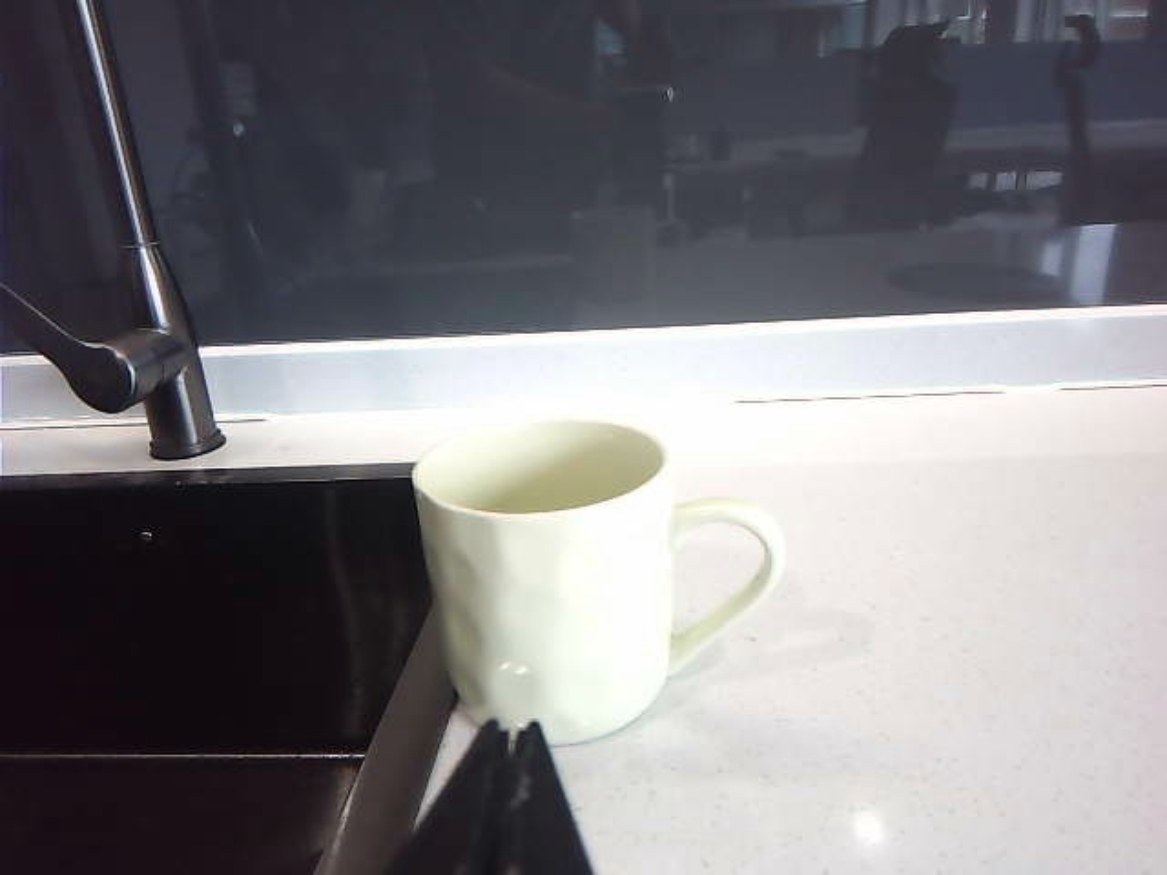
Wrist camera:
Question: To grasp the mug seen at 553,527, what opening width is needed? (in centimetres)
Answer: It's about 11.9 centimetres across.

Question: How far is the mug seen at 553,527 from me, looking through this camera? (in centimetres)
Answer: The camera is 24.6 centimetres from the mug seen at 553,527.

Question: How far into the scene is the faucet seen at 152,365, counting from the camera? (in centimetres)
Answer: Looks like 52.1 centimetres.

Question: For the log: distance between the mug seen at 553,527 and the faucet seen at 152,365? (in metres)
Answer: Looks like 0.388 metres.

